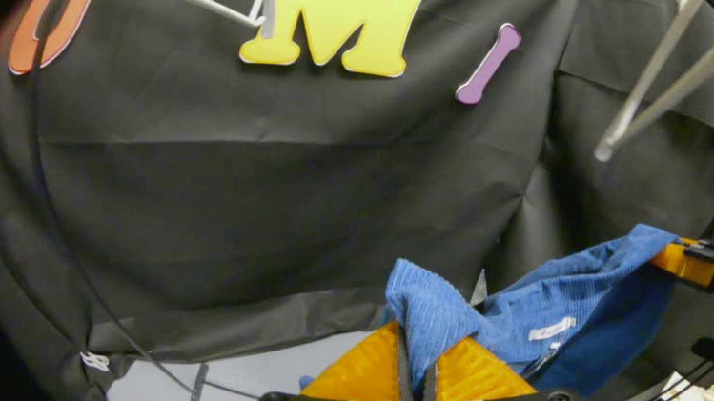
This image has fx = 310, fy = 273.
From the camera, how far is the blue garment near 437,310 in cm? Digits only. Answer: 12.4
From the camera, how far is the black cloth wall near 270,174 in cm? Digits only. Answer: 58.6
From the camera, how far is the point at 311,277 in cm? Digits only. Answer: 88.2
